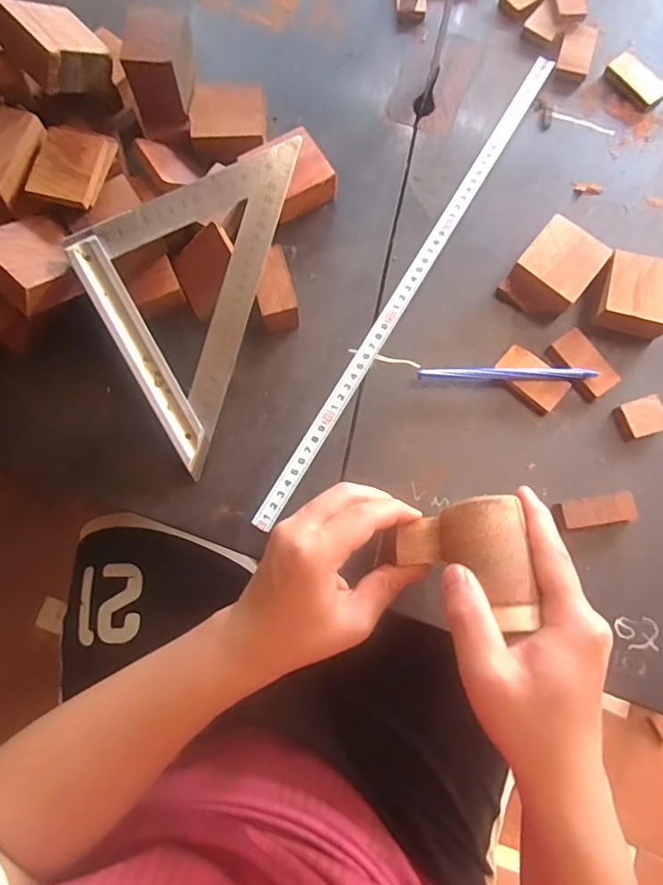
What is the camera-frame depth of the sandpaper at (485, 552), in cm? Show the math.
Opposite edges: (492, 495), (492, 607)
True size parallel to the image plane ≈ 6.4 cm
Size in pixels = 607 - 495 = 112 px
Focal length ≈ 520 px
Depth = focal length * true size / size in pixels = 520 * 6.4 / 112 = 29.7 cm
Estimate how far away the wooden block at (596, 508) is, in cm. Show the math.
Opposite edges: (558, 518), (636, 505)
True size parallel to the image plane ≈ 5.8 cm
Size in pixels = sqrt((636 - 558)^2 + (518 - 505)^2) = 79 px
Depth = focal length * true size / size in pixels = 520 * 5.8 / 79 = 38.2 cm
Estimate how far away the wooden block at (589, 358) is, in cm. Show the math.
Opposite edges: (560, 337), (607, 392)
True size parallel to the image plane ≈ 5.8 cm
Size in pixels = sqrt((607 - 560)^2 + (392 - 337)^2) = 72 px
Depth = focal length * true size / size in pixels = 520 * 5.8 / 72 = 41.9 cm
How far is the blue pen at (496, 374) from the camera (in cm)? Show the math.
Opposite edges: (416, 374), (599, 374)
True size parallel to the image plane ≈ 14.2 cm
Size in pixels = 599 - 416 = 183 px
Depth = focal length * true size / size in pixels = 520 * 14.2 / 183 = 40.3 cm
